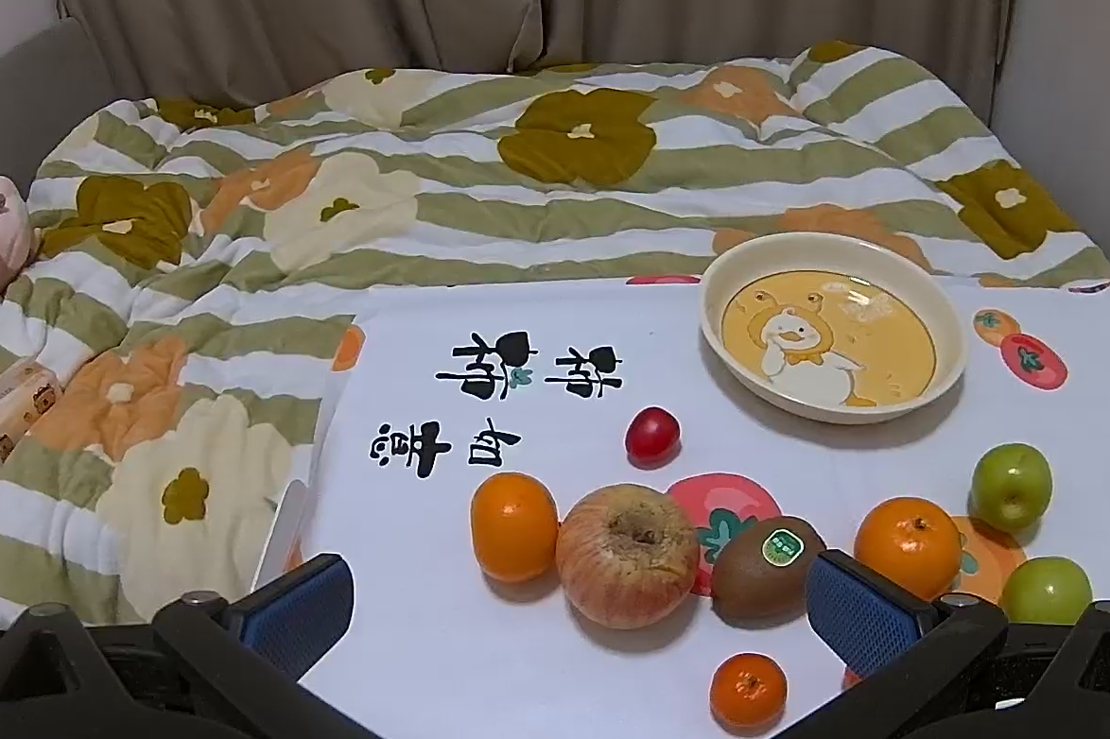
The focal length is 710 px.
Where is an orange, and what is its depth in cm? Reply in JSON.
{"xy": [512, 517], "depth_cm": 35.3}
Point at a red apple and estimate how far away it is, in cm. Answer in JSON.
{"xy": [628, 551], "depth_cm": 32.0}
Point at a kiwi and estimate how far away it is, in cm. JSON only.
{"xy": [759, 572], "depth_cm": 33.6}
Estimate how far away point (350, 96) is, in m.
1.30
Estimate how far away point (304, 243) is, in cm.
96.9
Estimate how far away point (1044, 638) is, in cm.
8.3
